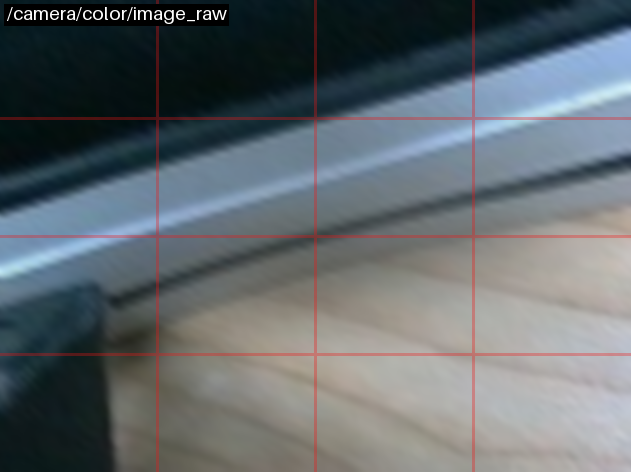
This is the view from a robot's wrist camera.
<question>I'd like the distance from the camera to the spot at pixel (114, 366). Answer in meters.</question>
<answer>0.110m</answer>
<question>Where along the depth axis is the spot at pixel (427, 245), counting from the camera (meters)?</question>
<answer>0.113m</answer>
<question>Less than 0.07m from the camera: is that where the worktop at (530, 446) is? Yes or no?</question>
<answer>no</answer>
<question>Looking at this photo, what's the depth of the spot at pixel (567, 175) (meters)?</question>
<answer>0.104m</answer>
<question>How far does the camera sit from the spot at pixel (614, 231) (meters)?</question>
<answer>0.113m</answer>
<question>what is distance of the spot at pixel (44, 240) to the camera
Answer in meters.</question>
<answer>0.089m</answer>
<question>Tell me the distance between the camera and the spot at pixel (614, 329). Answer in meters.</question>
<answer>0.107m</answer>
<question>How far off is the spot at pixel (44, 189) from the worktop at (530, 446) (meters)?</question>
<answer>0.053m</answer>
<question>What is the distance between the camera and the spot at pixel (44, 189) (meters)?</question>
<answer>0.085m</answer>
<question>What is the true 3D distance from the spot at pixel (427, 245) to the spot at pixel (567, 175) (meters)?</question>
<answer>0.018m</answer>
